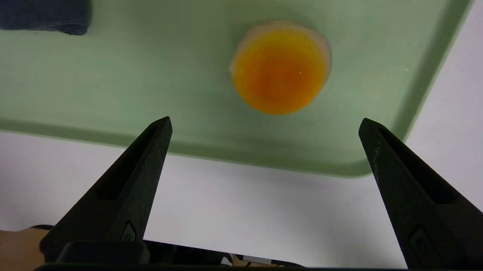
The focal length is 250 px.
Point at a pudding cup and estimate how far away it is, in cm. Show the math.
Pixel: (280, 67)
Opposite edges: (236, 50), (323, 85)
Size in the image = sqrt((323 - 236)^2 + (85 - 50)^2) = 94 px
Actual size ≈ 5.5 cm
Depth = focal length * actual size / size in the image = 250 * 5.5 / 94 = 14.6 cm
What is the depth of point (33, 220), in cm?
29.7
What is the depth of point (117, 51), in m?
0.186
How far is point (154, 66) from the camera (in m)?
0.189
